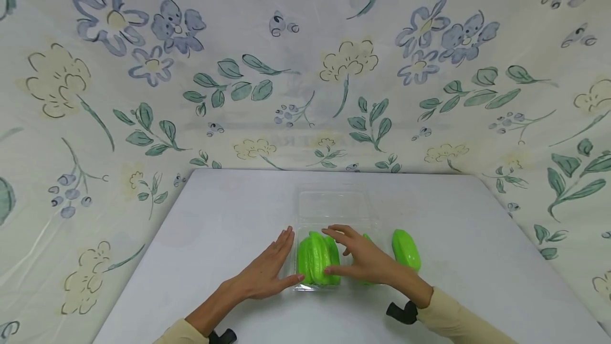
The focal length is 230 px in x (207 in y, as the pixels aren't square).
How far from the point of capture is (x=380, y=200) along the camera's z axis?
2.278 feet

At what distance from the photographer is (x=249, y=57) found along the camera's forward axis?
507 millimetres

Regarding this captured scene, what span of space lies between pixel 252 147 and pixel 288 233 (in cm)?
33.1

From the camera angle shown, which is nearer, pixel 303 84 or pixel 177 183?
pixel 303 84

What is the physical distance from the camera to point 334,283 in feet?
1.592

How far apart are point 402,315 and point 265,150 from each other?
0.570m

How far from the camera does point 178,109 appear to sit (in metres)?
0.590

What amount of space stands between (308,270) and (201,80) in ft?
1.783

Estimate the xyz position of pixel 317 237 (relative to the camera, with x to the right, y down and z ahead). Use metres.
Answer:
(0.012, 0.160, 0.501)

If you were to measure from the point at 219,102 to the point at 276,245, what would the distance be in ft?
1.390

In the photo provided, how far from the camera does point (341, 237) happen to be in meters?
0.448

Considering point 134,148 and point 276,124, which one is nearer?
point 134,148

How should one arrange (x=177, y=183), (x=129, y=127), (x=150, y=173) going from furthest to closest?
(x=177, y=183)
(x=150, y=173)
(x=129, y=127)

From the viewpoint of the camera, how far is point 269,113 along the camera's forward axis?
618mm

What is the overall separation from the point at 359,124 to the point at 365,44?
0.219 m

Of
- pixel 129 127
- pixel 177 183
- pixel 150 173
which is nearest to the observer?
pixel 129 127

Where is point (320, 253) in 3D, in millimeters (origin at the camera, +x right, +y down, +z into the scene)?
(17, 185, 468)

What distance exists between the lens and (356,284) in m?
0.498

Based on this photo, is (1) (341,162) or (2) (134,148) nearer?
(2) (134,148)

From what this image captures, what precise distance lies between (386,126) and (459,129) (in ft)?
0.690

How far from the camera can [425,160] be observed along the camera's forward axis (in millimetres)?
753

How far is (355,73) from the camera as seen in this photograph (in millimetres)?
535

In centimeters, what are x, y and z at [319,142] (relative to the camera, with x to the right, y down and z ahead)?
(2.3, -10.2, 69.3)
